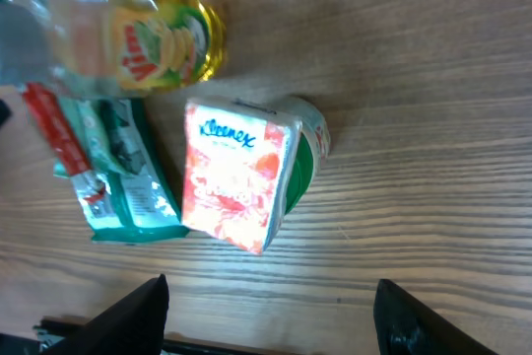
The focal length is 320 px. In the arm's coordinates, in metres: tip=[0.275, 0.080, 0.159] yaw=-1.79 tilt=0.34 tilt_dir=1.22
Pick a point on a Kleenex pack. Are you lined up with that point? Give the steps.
Kleenex pack: pixel (234, 177)
Going straight down, the gripper lands at: (346, 143)
Gap right in the picture ≈ -0.041 m
Gap up in the picture ≈ 0.007 m (measured parallel to the ground, though from here the point appears below the landing spot)
Picture right, in the arm's axes = (cos(yaw), sin(yaw)) = (cos(-1.79), sin(-1.79)) = (-0.217, -0.976)
Picture up, in the arm's axes = (-sin(yaw), cos(yaw)) = (0.976, -0.217)
Move = gap right × picture right + gap up × picture up = -0.041 × (-0.217, -0.976) + 0.007 × (0.976, -0.217) = (0.016, 0.038) m
Goal = tip + move = (0.275, 0.080) + (0.016, 0.038) = (0.291, 0.118) m
Length of the move = √(0.016² + 0.038²) = 0.041 m
Lined up (within 0.02 m)? 0.041 ≥ 0.02, so no
